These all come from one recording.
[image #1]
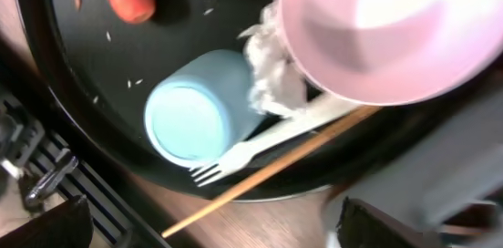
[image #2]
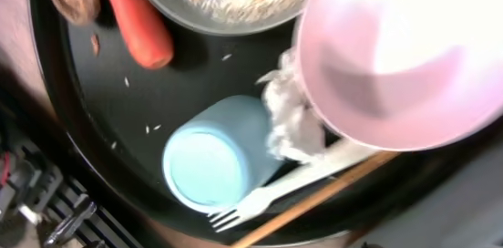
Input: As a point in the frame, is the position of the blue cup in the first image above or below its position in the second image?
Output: above
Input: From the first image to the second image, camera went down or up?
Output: up
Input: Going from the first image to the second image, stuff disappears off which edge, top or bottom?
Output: bottom
